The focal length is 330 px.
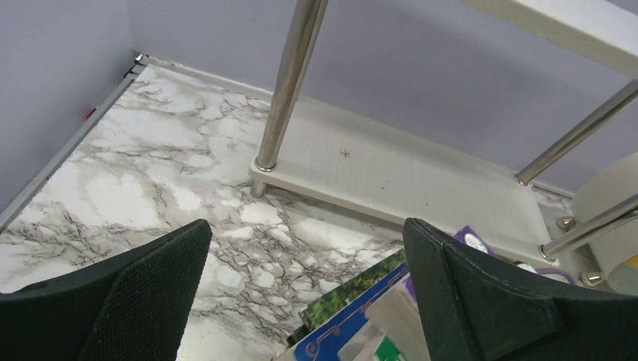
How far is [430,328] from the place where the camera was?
117 mm

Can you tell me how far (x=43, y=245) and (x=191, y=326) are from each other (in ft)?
0.616

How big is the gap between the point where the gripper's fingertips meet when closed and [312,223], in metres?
0.341

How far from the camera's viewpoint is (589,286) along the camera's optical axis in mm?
585

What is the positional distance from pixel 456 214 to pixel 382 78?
284mm

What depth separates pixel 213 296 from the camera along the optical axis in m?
0.382

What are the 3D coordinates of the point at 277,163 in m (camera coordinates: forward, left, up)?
(0.451, 0.062, 0.029)

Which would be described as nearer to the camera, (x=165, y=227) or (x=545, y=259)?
(x=165, y=227)

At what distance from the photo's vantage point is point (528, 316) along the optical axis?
0.063m

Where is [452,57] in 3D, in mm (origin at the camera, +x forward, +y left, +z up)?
(566, -228, 222)

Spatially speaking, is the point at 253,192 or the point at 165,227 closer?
the point at 165,227

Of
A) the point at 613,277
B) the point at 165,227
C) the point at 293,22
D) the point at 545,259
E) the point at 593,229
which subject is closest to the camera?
the point at 293,22

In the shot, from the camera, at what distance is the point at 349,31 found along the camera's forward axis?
553 millimetres

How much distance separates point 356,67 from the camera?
1.962 feet

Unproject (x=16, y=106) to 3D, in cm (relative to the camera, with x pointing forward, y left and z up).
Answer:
(38.1, 35.9, 9.2)

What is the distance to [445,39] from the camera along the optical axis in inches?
21.45

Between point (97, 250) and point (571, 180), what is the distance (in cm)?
93.0

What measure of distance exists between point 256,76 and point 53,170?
14.30 inches

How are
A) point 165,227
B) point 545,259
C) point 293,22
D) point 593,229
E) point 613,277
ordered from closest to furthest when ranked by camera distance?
point 293,22 < point 165,227 < point 593,229 < point 545,259 < point 613,277

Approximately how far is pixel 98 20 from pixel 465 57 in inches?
23.29

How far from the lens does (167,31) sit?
0.583 meters

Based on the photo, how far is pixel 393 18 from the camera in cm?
52.9

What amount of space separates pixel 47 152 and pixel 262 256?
332mm

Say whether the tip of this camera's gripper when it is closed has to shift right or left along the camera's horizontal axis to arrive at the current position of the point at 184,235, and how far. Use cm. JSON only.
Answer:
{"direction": "left", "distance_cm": 4.4}

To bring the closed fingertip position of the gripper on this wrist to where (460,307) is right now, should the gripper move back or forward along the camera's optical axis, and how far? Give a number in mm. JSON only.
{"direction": "back", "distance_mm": 57}

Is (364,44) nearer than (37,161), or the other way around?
(37,161)

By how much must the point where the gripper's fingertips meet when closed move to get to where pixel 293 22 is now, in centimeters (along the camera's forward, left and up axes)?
(14.7, 1.9, 16.7)
